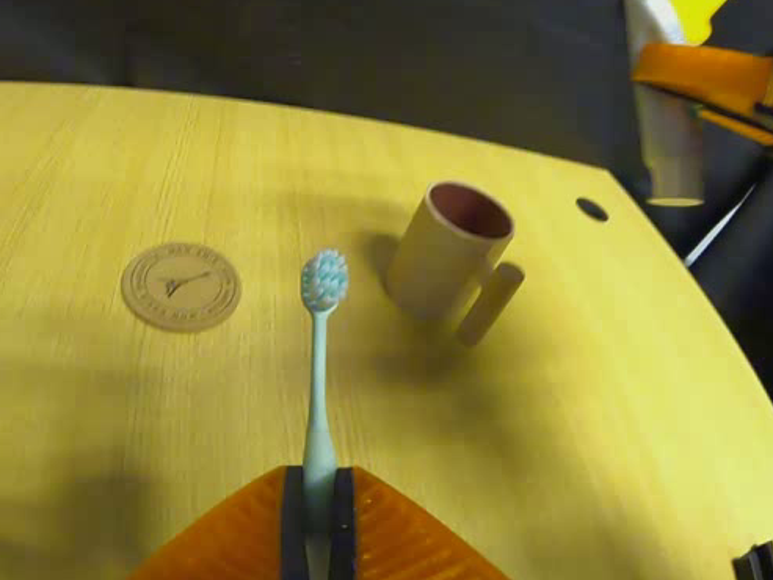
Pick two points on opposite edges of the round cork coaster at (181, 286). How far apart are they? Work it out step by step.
Actual size ≈ 9.4 cm
Edges: (121, 287), (240, 287)
Apparent size = 240 - 121 = 119 px
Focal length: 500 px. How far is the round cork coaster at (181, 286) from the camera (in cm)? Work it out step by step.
Distance from the camera = focal length × actual size / apparent size = 500 × 9.4 / 119 = 39.5 cm
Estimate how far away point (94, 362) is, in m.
0.30
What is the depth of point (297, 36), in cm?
53.6
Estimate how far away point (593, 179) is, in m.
0.76
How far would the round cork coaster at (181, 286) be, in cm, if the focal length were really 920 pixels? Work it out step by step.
Distance from the camera = focal length × actual size / apparent size = 920 × 9.4 / 119 = 72.7 cm
